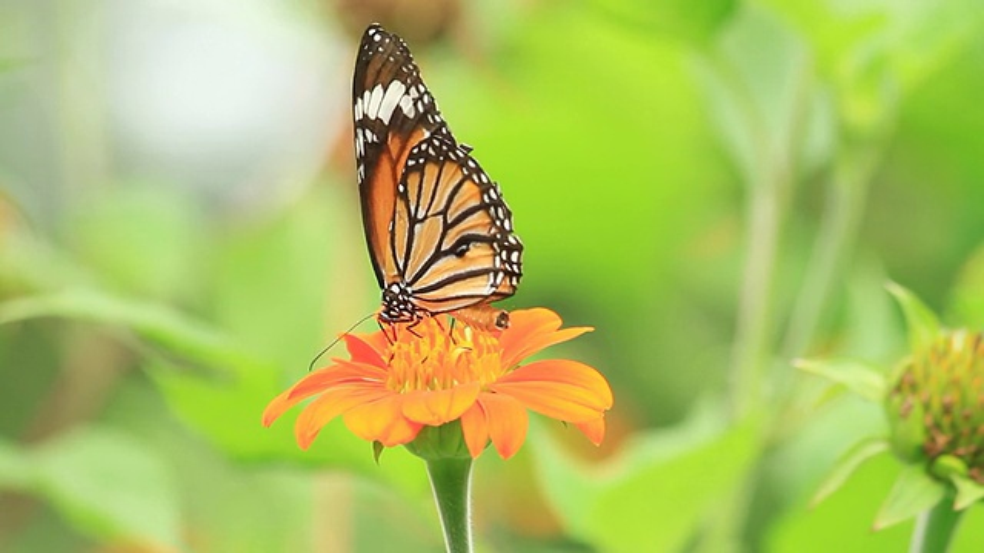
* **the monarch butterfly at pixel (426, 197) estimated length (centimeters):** 6.0
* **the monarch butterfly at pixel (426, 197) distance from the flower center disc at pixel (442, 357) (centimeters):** 4.0
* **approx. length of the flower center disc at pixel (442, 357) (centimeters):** 1.9
